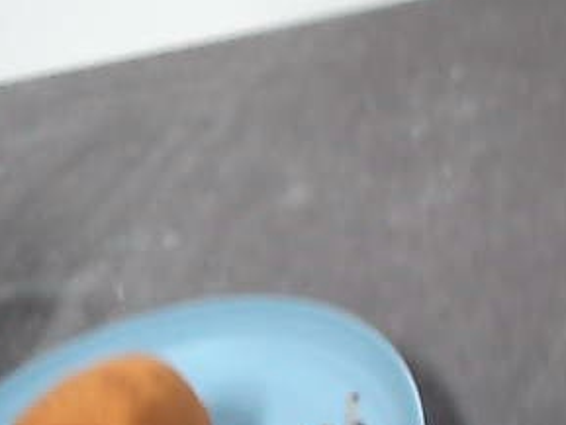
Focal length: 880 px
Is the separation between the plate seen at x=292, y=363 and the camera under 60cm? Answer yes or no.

Yes.

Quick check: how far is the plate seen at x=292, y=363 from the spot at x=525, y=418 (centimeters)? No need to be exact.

10cm.

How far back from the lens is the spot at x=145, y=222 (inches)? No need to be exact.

20in.

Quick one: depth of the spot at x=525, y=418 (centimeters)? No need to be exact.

29cm.

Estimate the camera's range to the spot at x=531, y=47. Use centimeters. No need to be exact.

58cm.

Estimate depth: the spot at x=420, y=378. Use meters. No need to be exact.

0.33m.

